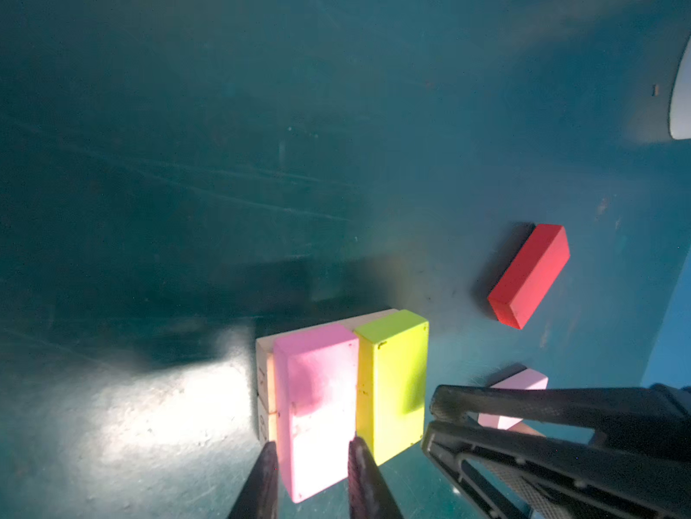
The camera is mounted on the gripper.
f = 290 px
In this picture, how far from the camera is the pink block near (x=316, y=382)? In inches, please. 4.0
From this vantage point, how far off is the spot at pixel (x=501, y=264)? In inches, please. 8.0
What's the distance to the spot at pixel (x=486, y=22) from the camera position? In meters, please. 0.151
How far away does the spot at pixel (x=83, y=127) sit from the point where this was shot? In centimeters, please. 7.5
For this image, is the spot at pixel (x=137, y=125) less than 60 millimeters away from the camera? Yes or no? No.
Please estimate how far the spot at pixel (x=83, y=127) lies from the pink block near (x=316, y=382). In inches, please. 4.0
